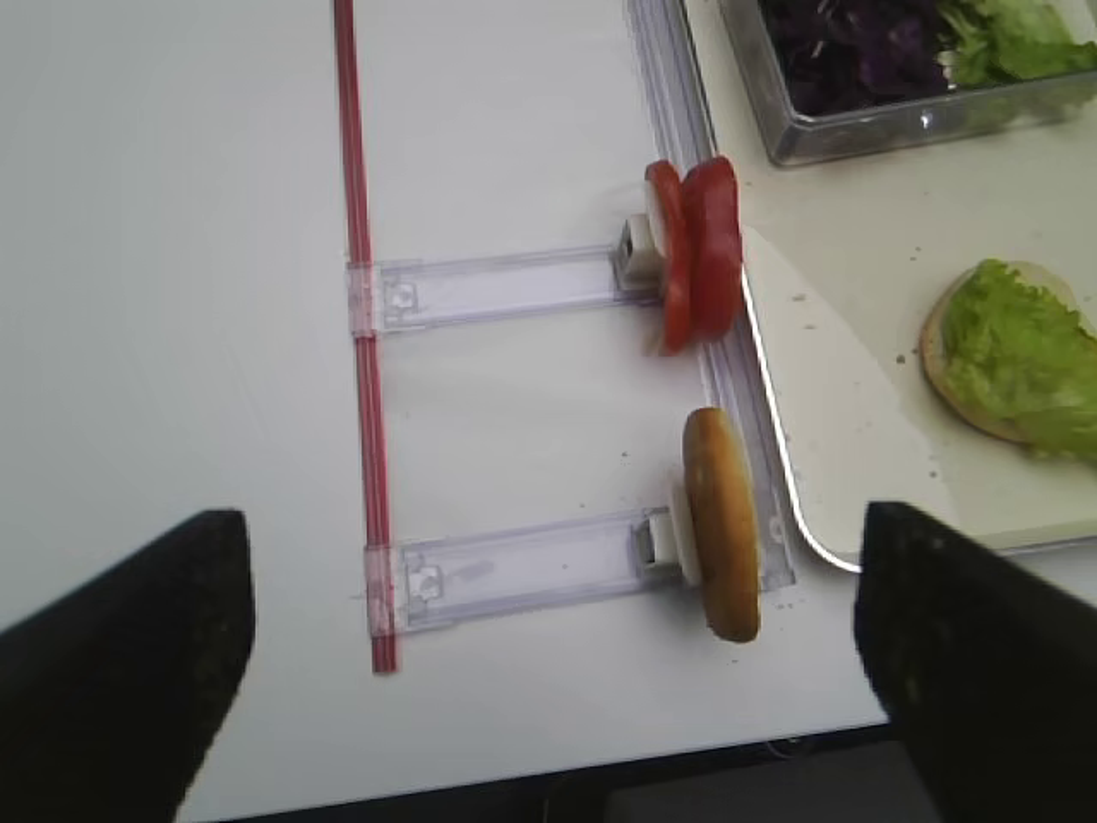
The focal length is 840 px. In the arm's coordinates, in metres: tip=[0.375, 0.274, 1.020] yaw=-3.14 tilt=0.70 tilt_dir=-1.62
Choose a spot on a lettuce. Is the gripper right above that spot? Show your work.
Lettuce: at (1022, 355)
Spot straight below the gripper: (521, 626)
Gap right in the picture ≈ 0.221 m
Gap up in the picture ≈ 0.113 m
Picture right, in the arm's axes = (cos(yaw), sin(yaw)) = (cos(-3.14), sin(-3.14)) = (-1.000, -0.002)
Picture up, in the arm's axes = (-sin(yaw), cos(yaw)) = (0.002, -1.000)
Move = gap right × picture right + gap up × picture up = 0.221 × (-1.000, -0.002) + 0.113 × (0.002, -1.000) = (-0.221, -0.113) m
Target = tip + move = (0.375, 0.274) + (-0.221, -0.113) = (0.154, 0.161) m
Distance to move = √((-0.221)² + (-0.113)²) = 0.248 m
Lined up (within 0.02 m)? 0.248 ≥ 0.02, so no
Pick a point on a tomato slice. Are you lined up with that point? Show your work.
Tomato slice: at (710, 189)
Spot straight below the gripper: (521, 626)
Gap right in the picture ≈ 0.080 m
Gap up in the picture ≈ 0.179 m
Picture right, in the arm's axes = (cos(yaw), sin(yaw)) = (cos(-3.14), sin(-3.14)) = (-1.000, -0.002)
Picture up, in the arm's axes = (-sin(yaw), cos(yaw)) = (0.002, -1.000)
Move = gap right × picture right + gap up × picture up = 0.080 × (-1.000, -0.002) + 0.179 × (0.002, -1.000) = (-0.080, -0.179) m
Target = tip + move = (0.375, 0.274) + (-0.080, -0.179) = (0.295, 0.095) m
Distance to move = √((-0.080)² + (-0.179)²) = 0.196 m
Lined up (within 0.02 m)? 0.196 ≥ 0.02, so no
